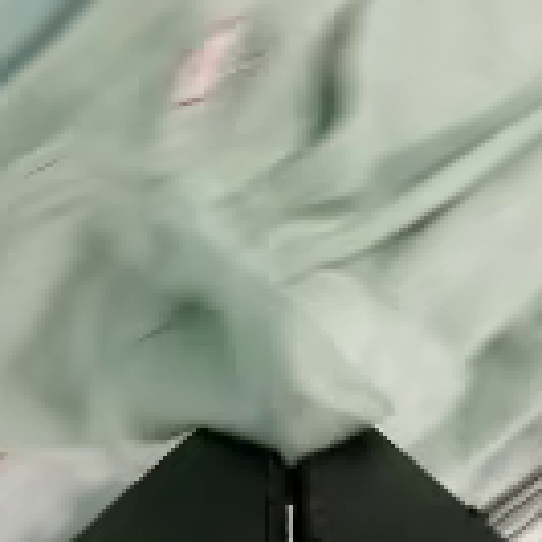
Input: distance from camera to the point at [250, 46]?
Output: 0.280 metres
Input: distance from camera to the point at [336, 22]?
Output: 0.301 metres
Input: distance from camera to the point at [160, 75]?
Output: 0.262 metres
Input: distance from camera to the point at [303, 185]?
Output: 0.323 metres
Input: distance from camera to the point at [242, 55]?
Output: 0.279 metres
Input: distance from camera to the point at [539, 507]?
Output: 0.612 metres
